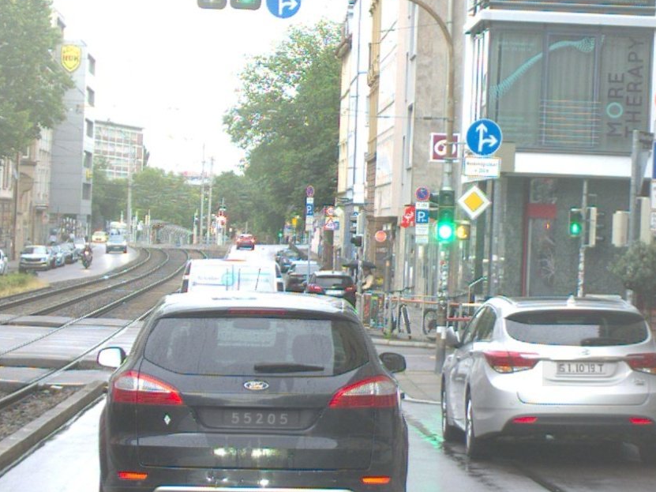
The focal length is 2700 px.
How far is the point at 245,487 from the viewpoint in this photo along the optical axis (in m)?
14.6

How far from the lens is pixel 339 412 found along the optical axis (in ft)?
48.3

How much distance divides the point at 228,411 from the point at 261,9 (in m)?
29.4

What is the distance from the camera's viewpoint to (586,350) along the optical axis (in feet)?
77.0

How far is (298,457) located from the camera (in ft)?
48.1

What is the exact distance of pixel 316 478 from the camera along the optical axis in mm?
14594

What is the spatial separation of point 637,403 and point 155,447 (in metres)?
9.41

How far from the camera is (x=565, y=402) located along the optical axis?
23.4 metres

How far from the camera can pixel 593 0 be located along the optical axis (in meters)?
61.4

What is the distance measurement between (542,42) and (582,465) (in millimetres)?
38659

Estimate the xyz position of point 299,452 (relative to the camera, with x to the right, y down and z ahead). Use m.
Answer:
(-0.15, 1.11, 14.60)

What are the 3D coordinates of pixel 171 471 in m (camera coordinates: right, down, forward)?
(-0.85, 1.21, 14.67)

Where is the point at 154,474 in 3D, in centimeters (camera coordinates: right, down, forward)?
(-95, 124, 1472)

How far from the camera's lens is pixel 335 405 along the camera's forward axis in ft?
48.2

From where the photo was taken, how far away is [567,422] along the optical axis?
23.4m

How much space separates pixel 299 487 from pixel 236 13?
2935cm
